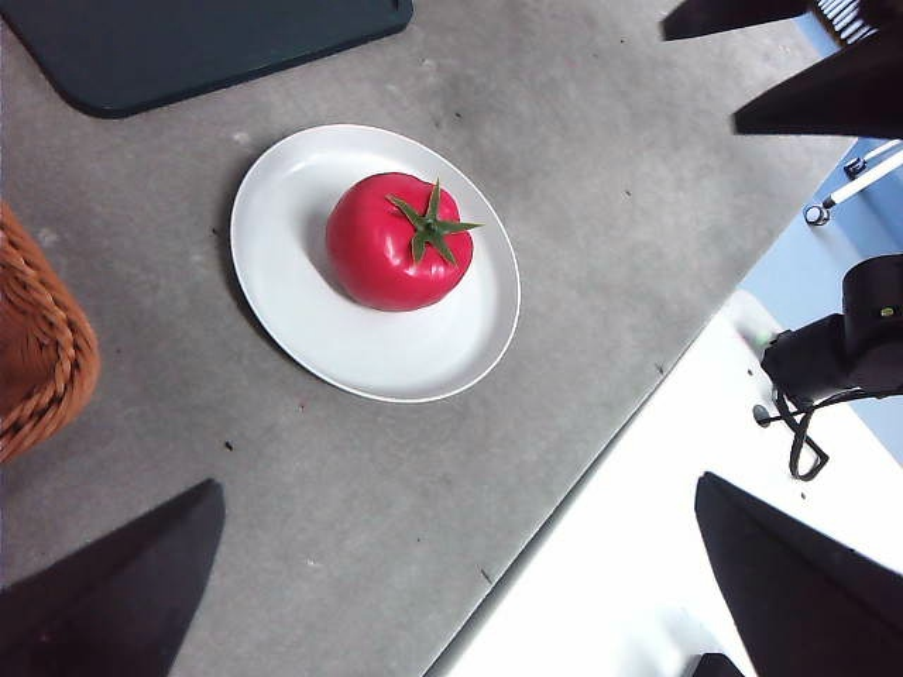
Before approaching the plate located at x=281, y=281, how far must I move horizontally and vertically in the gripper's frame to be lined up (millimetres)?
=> Left: 104 millimetres, then down: 26 millimetres
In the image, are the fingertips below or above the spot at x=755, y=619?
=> Above
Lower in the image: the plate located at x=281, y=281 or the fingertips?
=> The fingertips
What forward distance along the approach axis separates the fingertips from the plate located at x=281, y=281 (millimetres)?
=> 249 millimetres
